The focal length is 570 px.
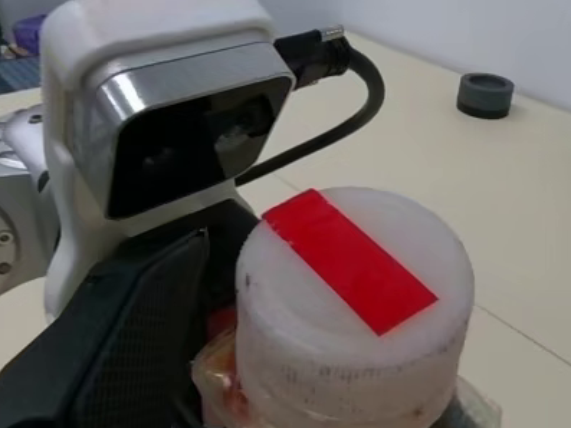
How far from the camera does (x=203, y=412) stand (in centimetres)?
11.3

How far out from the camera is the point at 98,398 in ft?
0.212

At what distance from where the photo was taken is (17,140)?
18.4cm

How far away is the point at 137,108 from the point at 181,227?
0.049 m

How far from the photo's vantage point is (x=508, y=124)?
590 millimetres

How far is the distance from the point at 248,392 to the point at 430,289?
0.035 metres

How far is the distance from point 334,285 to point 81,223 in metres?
0.064

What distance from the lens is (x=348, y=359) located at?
3.01 inches

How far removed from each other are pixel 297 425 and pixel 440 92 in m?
0.626

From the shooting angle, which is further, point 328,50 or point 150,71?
point 328,50

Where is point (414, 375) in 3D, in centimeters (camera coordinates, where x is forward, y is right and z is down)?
(7.9, 1.8, 2.3)

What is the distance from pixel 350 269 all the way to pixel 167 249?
2.8cm

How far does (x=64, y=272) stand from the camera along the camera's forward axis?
0.144m

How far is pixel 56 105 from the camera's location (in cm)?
10.7

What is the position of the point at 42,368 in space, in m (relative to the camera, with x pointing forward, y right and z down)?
(0.065, -0.026, 0.017)

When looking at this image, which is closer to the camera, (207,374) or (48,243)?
(207,374)

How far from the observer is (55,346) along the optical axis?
0.068 metres

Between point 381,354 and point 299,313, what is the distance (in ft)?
0.043

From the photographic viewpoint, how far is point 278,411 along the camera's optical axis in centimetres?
9.0

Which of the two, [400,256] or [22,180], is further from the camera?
[22,180]

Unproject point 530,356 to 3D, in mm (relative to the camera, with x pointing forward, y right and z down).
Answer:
(322, 144, 84)
